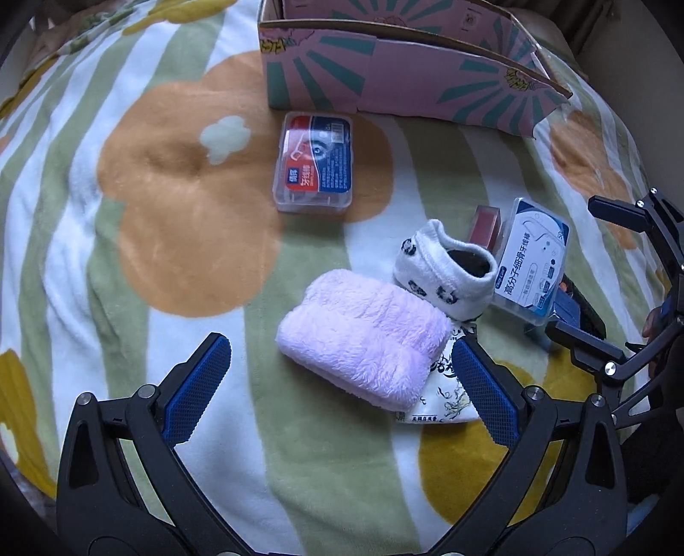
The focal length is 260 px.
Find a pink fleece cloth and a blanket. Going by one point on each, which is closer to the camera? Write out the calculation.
Pink fleece cloth: at (367, 335), depth ≈ 10.9 cm
Blanket: at (145, 236), depth ≈ 14.9 cm
Comparison: 10.9 < 14.9
Closer to the camera: pink fleece cloth
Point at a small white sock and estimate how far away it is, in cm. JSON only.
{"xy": [423, 267], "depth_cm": 15.3}
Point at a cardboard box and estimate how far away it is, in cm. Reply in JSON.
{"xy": [331, 60], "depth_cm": 16.0}
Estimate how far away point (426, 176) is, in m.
0.209
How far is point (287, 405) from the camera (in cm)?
12.6
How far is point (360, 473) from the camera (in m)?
0.110
